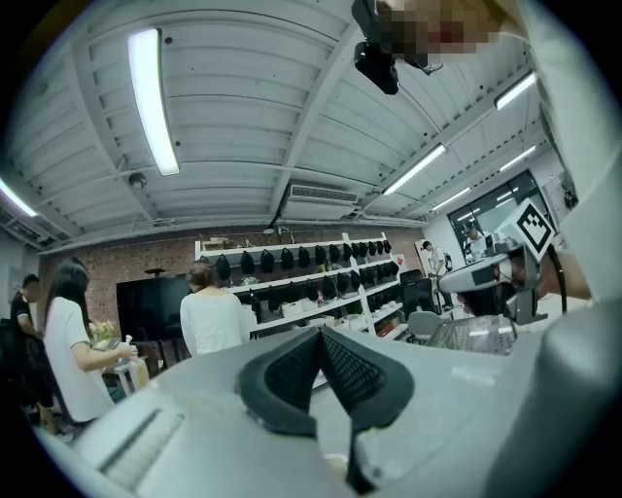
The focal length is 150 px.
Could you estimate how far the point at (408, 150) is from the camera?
5.9 ft
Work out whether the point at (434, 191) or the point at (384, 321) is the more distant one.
the point at (434, 191)
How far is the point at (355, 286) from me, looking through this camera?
6.4 ft
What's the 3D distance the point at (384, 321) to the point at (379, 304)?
1.7 ft
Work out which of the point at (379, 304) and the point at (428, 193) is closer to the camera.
the point at (379, 304)
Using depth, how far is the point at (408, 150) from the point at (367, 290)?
7.5 ft
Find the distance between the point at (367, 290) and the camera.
6.8 ft
